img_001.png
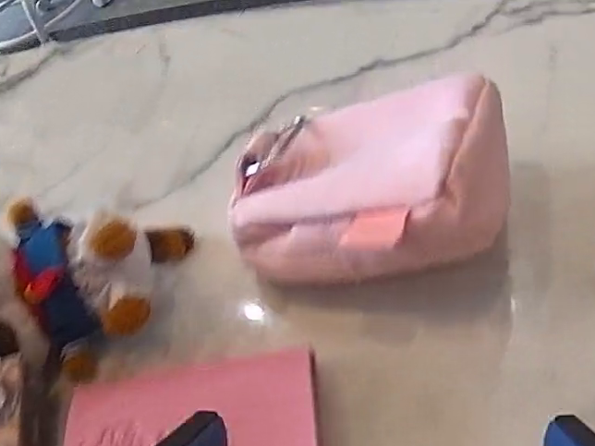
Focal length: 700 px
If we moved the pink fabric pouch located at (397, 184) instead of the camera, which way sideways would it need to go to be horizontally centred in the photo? left
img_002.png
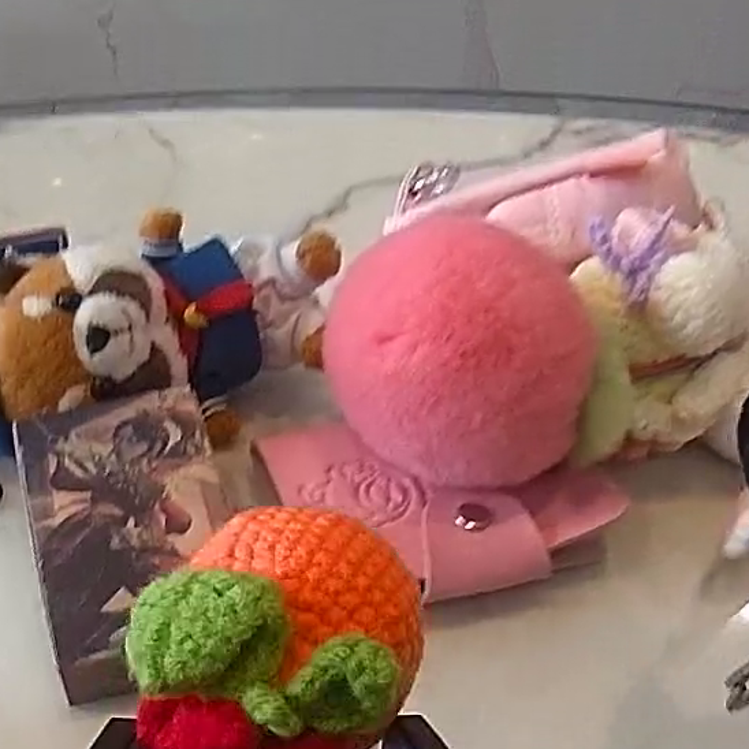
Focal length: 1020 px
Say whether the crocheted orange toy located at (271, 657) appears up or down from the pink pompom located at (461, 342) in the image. down
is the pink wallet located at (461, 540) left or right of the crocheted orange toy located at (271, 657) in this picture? right
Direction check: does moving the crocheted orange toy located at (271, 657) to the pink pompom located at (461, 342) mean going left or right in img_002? right
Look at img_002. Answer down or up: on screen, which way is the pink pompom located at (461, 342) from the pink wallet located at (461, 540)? up
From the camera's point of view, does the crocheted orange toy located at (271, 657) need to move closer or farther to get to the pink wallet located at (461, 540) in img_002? farther
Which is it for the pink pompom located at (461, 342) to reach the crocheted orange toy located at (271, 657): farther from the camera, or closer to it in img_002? closer
